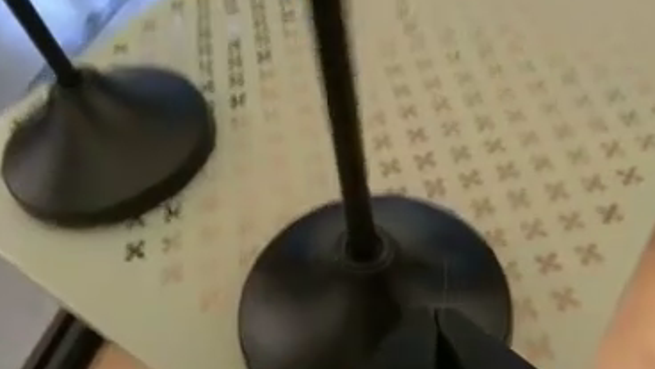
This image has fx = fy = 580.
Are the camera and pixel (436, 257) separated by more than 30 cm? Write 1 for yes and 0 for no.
0
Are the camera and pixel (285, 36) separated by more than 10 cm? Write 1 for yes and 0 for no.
1
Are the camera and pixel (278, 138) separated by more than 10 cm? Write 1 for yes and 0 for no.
1
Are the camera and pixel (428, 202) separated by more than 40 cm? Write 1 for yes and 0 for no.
0
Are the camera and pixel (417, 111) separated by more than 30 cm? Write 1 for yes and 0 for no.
0
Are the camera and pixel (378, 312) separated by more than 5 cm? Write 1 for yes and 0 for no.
1
